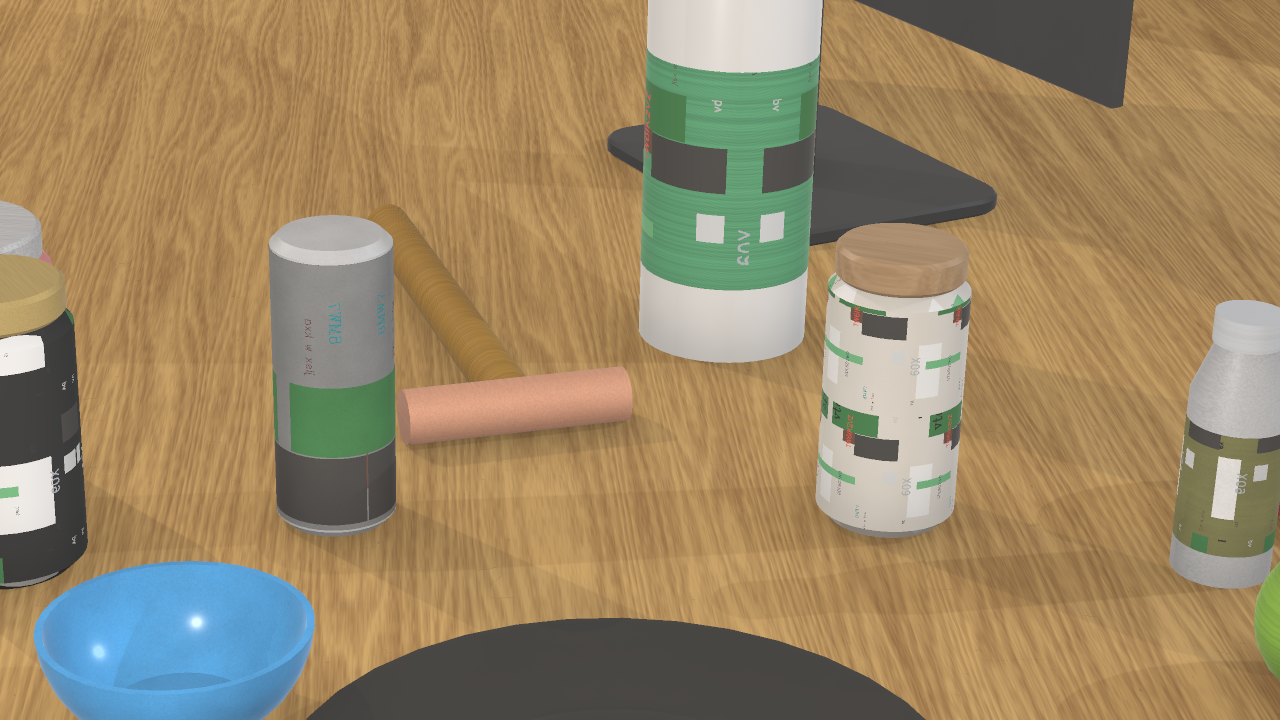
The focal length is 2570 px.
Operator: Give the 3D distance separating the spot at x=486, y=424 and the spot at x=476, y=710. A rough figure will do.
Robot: 10 inches
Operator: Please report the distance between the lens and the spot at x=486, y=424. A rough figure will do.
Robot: 48 inches
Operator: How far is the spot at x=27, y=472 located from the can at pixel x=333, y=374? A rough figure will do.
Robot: 5 inches
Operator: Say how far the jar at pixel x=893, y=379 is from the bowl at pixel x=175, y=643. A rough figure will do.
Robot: 13 inches
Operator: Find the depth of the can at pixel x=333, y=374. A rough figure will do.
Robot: 43 inches
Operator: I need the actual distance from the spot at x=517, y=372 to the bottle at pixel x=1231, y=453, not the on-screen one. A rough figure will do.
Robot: 14 inches
